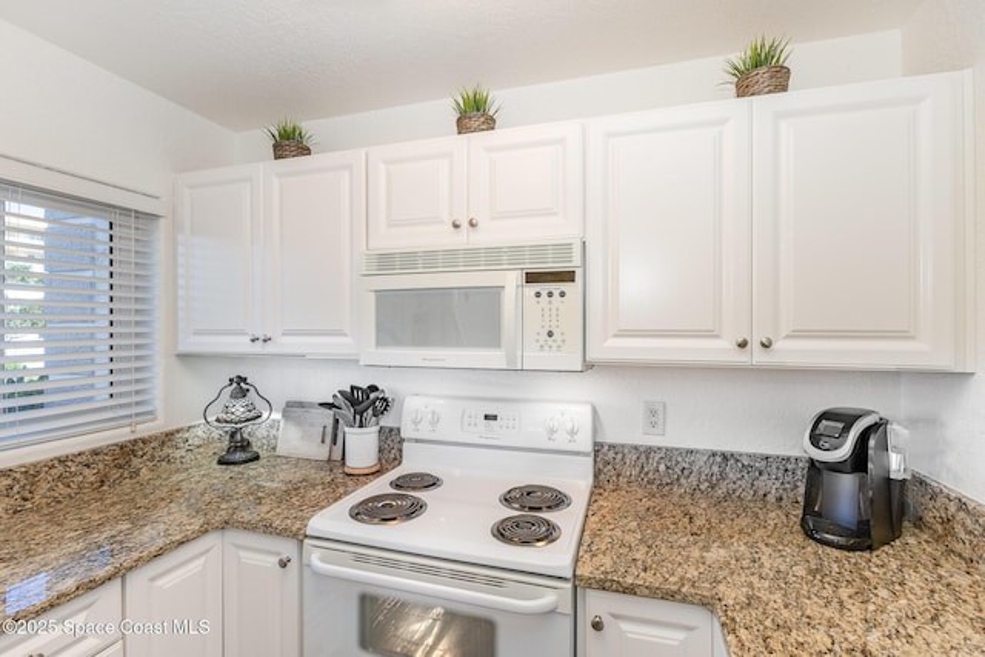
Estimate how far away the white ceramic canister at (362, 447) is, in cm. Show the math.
Opposite edges: (362, 427), (362, 475)
Actual size ≈ 19.8 cm
Size in the image = 475 − 427 = 48 px
Focal length ≈ 450 px
Depth = focal length × actual size / size in the image = 450 × 19.8 / 48 = 185.6 cm
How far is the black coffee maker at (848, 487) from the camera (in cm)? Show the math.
Opposite edges: (854, 408), (854, 550)
Actual size ≈ 38.6 cm
Size in the image = 550 − 408 = 142 px
Depth = focal length × actual size / size in the image = 450 × 38.6 / 142 = 122.3 cm
